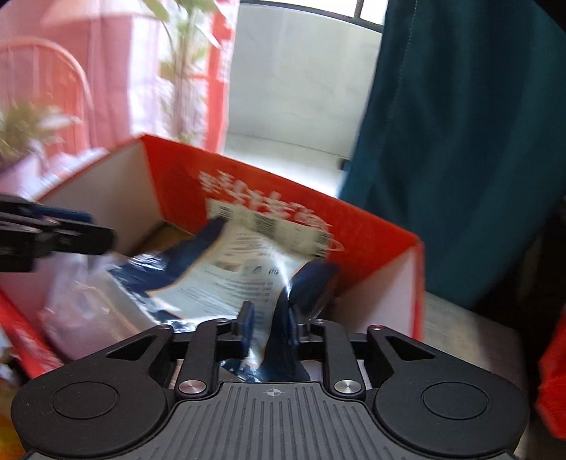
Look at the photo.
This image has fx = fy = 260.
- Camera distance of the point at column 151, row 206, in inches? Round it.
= 11
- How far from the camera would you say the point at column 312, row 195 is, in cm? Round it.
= 21
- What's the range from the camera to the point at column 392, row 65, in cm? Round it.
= 21
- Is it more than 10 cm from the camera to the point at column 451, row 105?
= Yes.
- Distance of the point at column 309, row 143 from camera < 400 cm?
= Yes.
